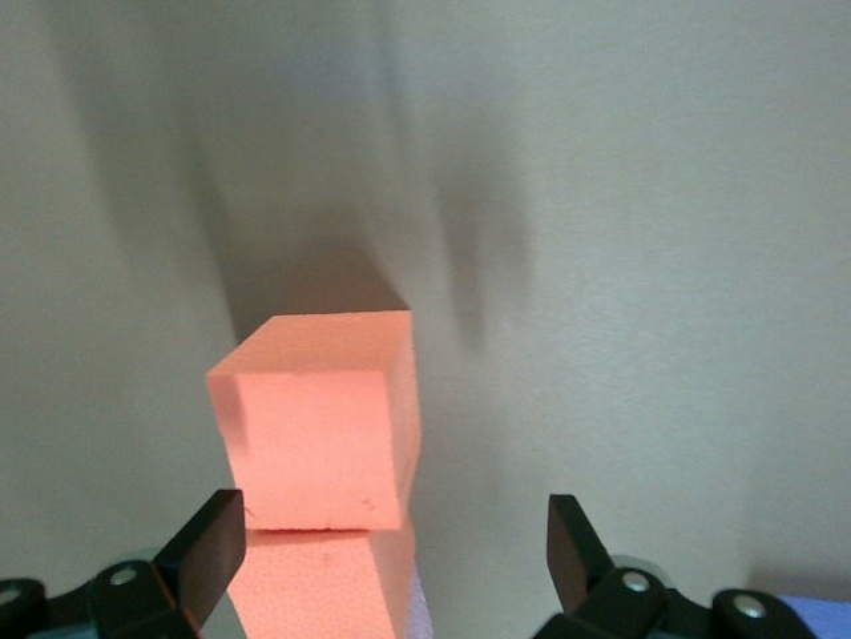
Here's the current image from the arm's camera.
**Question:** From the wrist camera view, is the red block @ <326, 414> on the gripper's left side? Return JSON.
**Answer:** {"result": true}

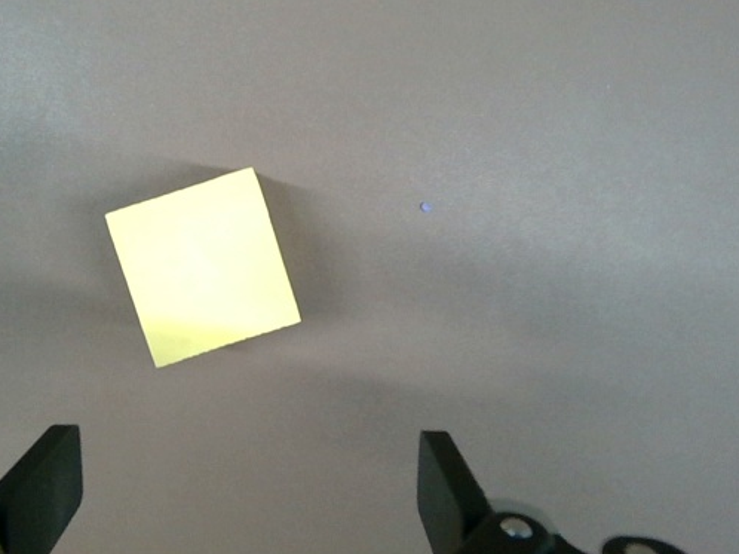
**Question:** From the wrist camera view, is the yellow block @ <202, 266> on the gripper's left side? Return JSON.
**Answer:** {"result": true}

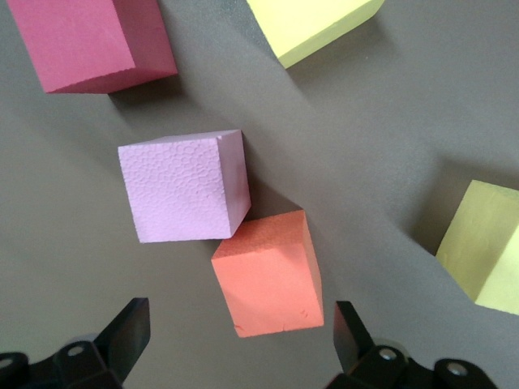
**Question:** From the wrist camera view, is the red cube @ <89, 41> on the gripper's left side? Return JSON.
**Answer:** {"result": true}

